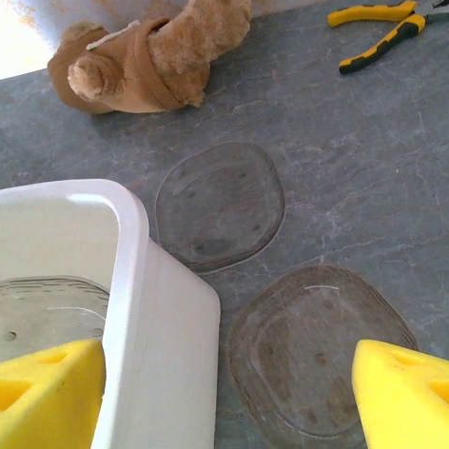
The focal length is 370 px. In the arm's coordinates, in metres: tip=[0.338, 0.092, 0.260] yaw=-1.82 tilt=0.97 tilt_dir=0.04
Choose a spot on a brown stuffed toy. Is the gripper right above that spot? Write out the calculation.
Brown stuffed toy: pixel (149, 68)
Going straight down, the gripper lands at: (344, 385)
Offset right in the image ≈ -0.158 m
Offset up in the image ≈ 0.322 m
Image right, in the arm's axes = (cos(yaw), sin(yaw)) = (cos(-1.82), sin(-1.82)) = (-0.247, -0.969)
Image up, in the arm's axes = (-sin(yaw), cos(yaw)) = (0.969, -0.247)
Move = offset right × image right + offset up × image up = -0.158 × (-0.247, -0.969) + 0.322 × (0.969, -0.247) = (0.351, 0.074) m
Target = tip + move = (0.338, 0.092) + (0.351, 0.074) = (0.689, 0.166) m
Distance to move = √(0.351² + 0.074²) = 0.359 m
Lined up (within 0.02 m)? 0.359 ≥ 0.02, so no
